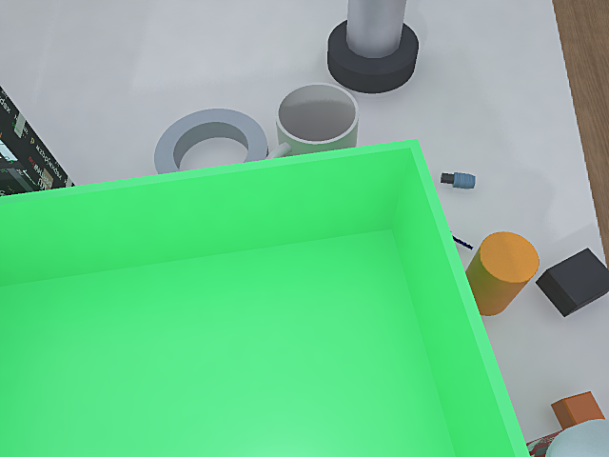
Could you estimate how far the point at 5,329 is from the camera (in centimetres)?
41.8

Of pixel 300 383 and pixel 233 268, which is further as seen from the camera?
pixel 233 268

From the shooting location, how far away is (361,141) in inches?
20.32

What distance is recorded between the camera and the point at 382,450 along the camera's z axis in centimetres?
35.8

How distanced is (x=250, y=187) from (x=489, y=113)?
308 millimetres

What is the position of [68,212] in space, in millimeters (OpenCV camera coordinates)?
(-177, -12, 361)

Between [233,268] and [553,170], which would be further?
[553,170]

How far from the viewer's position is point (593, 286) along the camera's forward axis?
39.3 centimetres

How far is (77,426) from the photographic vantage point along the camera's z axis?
0.375m

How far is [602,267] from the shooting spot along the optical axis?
401mm

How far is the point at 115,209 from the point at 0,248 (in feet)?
0.354

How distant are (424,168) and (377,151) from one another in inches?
1.43

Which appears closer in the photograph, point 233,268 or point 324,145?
point 324,145

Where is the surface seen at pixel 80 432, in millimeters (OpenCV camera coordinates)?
(-173, 158, 372)

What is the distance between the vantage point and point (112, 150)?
0.522 m

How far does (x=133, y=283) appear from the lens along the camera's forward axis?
0.436 m

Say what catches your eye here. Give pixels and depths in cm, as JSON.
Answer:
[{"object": "plug", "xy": [459, 180], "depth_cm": 47.2}, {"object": "block", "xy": [577, 409], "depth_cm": 34.9}, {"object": "cylinder", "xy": [500, 270], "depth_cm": 35.8}]

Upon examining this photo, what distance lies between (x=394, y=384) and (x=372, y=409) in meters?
0.027
